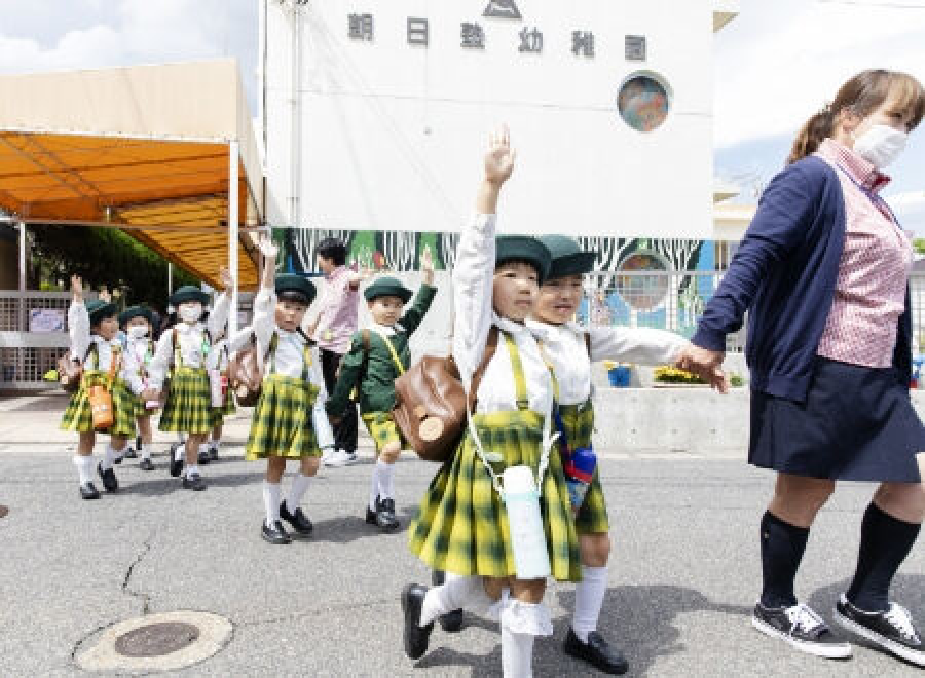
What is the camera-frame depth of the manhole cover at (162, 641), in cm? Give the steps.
Opposite edges: (113, 645), (199, 634)
Physical size across the view: about 33.6 cm
Size in pixels = sqrt((199 - 113)^2 + (645 - 634)^2) = 87 px
Focal length: about 740 px
Distance from the camera = focal length * physical size / size in pixels = 740 * 33.6 / 87 = 285.8 cm
